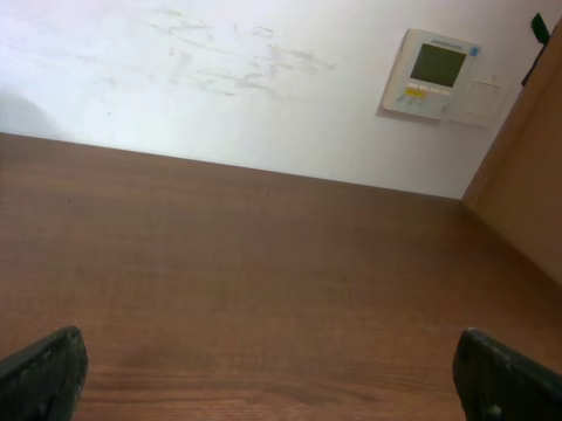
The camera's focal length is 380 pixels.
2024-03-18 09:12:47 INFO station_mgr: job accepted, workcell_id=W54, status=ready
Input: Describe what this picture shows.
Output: A brown wooden surface stretches toward a scuffed white wall with a small white control panel on it, and dark gripper fingers show at the lower left and right corners.
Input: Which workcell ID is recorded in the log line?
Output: The workcell ID in the log line is W54.
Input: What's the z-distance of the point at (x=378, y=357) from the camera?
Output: 34.0 centimetres
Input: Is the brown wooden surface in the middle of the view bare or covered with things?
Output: The brown wooden surface is bare.
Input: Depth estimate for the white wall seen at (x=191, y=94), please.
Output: 56.3 centimetres
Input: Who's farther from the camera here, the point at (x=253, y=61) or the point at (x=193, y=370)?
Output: The point at (x=253, y=61)
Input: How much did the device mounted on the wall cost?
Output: Can't tell from the photo.
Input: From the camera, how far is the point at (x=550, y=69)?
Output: 63.3 centimetres
